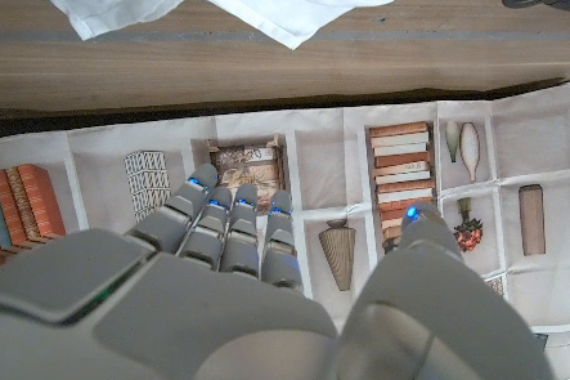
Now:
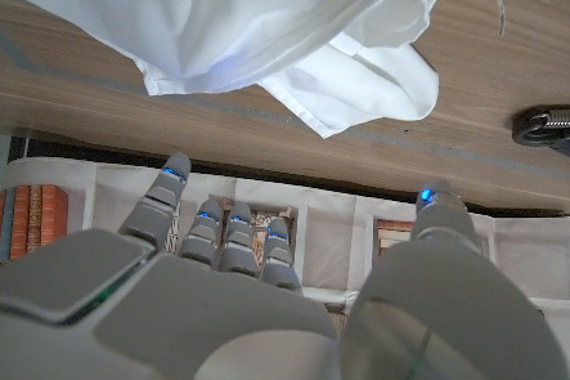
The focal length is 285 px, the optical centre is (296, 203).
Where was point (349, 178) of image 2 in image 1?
[332, 90]
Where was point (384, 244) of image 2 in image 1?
[378, 152]
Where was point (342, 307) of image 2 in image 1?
[345, 221]
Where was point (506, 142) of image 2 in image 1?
[496, 9]
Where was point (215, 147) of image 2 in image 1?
[182, 86]
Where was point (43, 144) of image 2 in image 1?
[4, 123]
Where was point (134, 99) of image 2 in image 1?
[77, 50]
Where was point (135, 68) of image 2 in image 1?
[56, 10]
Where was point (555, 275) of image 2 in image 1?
[553, 147]
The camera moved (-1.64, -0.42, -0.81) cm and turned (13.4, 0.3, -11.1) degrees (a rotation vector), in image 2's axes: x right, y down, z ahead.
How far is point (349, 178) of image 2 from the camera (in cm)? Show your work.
In image 1: (332, 90)
Lens distortion: small, but non-square pixels can throw off triangulation
Depth ≈ 57.5 cm
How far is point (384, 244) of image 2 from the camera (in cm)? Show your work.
In image 1: (378, 152)
Lens distortion: small
Without the rotation = (378, 152) rotated by (-13.4, -0.3, 11.1) degrees = (378, 235)
Parallax in y = 235 − 244 = -9 px, too small to triangulate
Depth ≈ 59.9 cm
